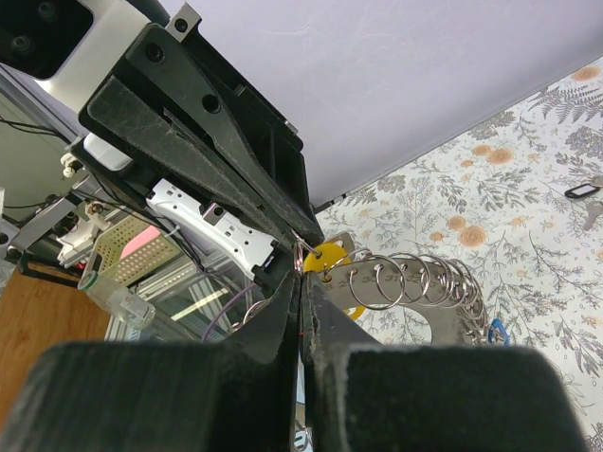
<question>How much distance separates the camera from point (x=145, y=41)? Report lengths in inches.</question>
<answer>6.3 inches</answer>
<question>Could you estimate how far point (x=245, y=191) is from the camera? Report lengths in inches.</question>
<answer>6.7 inches</answer>
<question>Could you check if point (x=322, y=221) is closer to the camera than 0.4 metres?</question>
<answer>no</answer>
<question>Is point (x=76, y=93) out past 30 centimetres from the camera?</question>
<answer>no</answer>
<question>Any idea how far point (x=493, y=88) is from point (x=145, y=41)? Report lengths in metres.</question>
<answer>0.795 metres</answer>
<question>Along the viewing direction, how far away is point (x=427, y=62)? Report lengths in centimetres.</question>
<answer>71.4 centimetres</answer>
